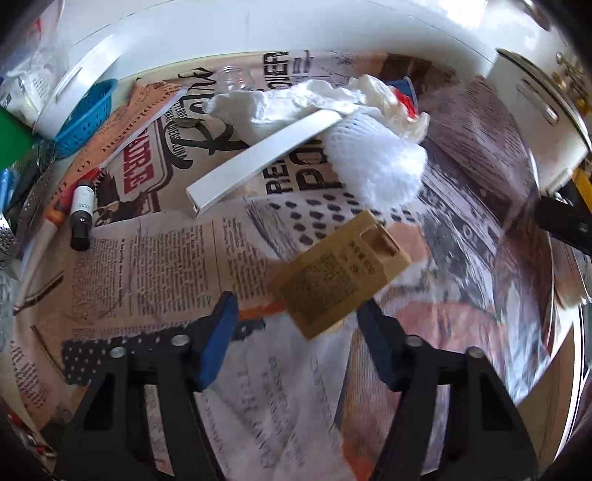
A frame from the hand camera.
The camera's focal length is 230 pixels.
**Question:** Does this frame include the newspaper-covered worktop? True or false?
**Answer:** true

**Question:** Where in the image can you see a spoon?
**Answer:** I can't spot any spoon.

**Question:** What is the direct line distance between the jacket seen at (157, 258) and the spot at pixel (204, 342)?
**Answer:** I can't find the jacket in this picture.

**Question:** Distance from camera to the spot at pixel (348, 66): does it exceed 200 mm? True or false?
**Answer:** true

